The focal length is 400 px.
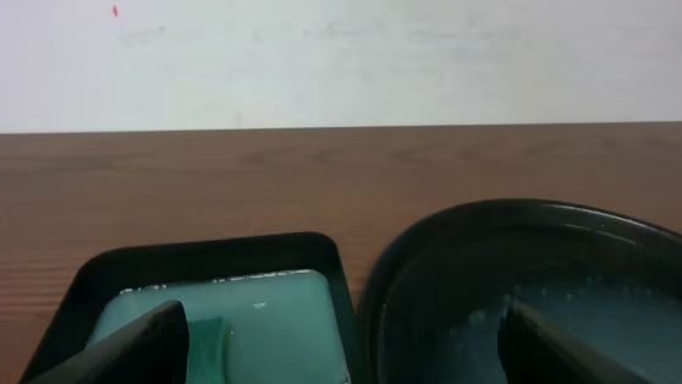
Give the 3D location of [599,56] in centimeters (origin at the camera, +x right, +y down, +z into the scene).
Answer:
(39.9, -20.8, 59.7)

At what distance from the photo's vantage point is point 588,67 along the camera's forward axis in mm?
605

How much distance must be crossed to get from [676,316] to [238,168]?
0.458m

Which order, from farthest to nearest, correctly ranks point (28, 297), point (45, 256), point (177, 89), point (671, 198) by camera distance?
point (177, 89) → point (671, 198) → point (45, 256) → point (28, 297)

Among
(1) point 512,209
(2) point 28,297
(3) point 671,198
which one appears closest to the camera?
(2) point 28,297

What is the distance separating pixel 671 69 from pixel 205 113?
732 mm

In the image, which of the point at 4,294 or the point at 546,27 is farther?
the point at 546,27

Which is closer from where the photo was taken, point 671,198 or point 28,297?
point 28,297

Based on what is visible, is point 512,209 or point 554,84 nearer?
point 512,209

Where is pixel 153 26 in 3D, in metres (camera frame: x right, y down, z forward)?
(-0.243, -0.215, 0.510)

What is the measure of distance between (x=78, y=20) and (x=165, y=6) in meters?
0.111

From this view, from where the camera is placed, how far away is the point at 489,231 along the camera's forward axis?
0.401 meters

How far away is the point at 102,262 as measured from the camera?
294mm

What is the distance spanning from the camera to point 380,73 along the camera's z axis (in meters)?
0.573

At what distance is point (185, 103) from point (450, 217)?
1.332ft

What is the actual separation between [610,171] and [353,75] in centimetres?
37.2

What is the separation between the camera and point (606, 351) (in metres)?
0.285

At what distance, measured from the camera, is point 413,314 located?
12.09 inches

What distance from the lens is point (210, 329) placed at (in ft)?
0.864

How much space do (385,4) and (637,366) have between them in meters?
0.471

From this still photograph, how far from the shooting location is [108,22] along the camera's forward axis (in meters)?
0.502

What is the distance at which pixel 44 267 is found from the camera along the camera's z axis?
344 mm

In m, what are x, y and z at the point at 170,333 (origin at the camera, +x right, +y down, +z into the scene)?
(-0.037, 0.031, 0.088)
